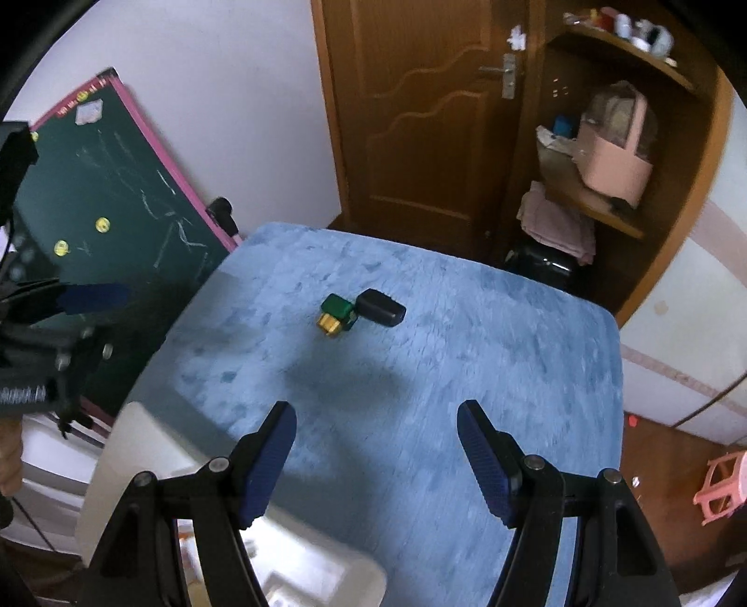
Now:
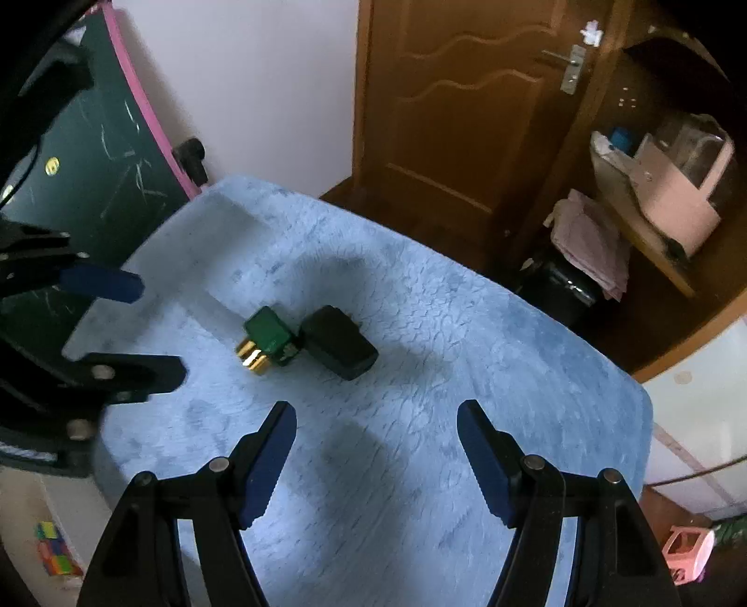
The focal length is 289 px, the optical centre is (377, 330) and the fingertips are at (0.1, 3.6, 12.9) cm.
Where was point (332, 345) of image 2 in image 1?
[377, 308]
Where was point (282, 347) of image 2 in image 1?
[348, 313]
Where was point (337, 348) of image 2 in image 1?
[380, 309]
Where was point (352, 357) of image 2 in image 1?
[391, 312]
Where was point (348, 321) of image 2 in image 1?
[383, 295]
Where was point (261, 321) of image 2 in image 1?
[331, 301]
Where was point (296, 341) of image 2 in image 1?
[355, 310]
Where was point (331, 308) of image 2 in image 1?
[371, 290]
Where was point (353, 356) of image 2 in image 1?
[392, 311]
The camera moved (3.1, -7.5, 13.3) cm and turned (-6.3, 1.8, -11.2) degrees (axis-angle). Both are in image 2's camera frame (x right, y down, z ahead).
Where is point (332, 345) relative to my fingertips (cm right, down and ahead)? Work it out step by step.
Match in image 1: (377, 308)
Lens distortion: small
Without the rotation = (377, 308) rotated by (6.3, -1.8, 11.2) degrees = (375, 275)
Parallax in y = 275 - 345 = -70 px
Pixels from centre = 275 - 330 = -55 px
Depth = (focal length * move down - pixels from centre * move ahead) / parallax = (289 * (-7.5) - (-55) * 13.3) / (-70) = (-2167.5 - (-731.5)) / (-70) = -1436 / (-70) = 20.5 cm
Right of the camera = (x - centre x) * depth / focal length = (332 - 377) * 20.5 / 289 = -3.2 cm
Down from the camera = (y - centre y) * depth / focal length = (345 - 330) * 20.5 / 289 = 1.1 cm
From the fingertips = (right, down, depth) - fingertips = (-3.2, 1.1, 20.5) - (0.1, 3.6, 12.9) = (-3.3, -2.5, 7.6) cm
Between the fingers? no
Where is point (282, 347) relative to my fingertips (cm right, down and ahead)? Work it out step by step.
Match in image 1: (348, 313)
Lens distortion: small
Without the rotation = (348, 313) rotated by (6.3, -1.8, 11.2) degrees = (345, 275)
Parallax in y = 275 - 347 = -72 px
Pixels from centre = 275 - 330 = -55 px
Depth = (focal length * move down - pixels from centre * move ahead) / parallax = (289 * (-7.5) - (-55) * 13.3) / (-72) = (-2167.5 - (-731.5)) / (-72) = -1436 / (-72) = 19.9 cm
Right of the camera: about -6.9 cm
Down from the camera: about 1.2 cm
From the fingertips = (right, down, depth) - fingertips = (-6.9, 1.2, 19.9) - (0.1, 3.6, 12.9) = (-7.0, -2.4, 7.0) cm
Between the fingers? no
